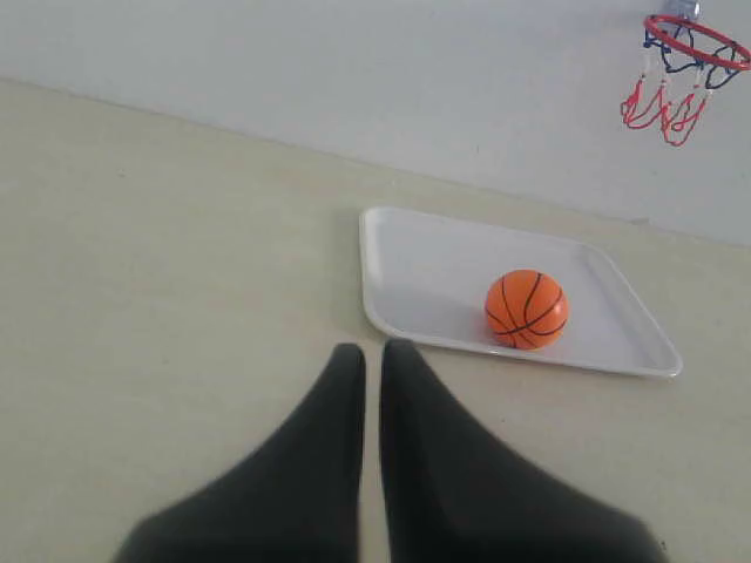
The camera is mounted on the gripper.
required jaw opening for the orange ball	6 cm
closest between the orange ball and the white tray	the orange ball
